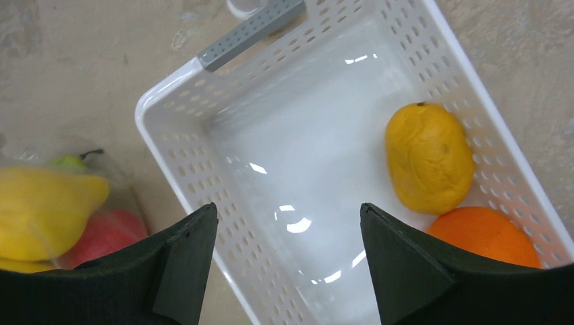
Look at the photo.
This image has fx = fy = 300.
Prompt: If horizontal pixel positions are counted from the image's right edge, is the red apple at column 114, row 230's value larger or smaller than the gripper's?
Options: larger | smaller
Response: larger

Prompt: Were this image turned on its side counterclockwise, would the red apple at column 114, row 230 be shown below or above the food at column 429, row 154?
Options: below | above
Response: below

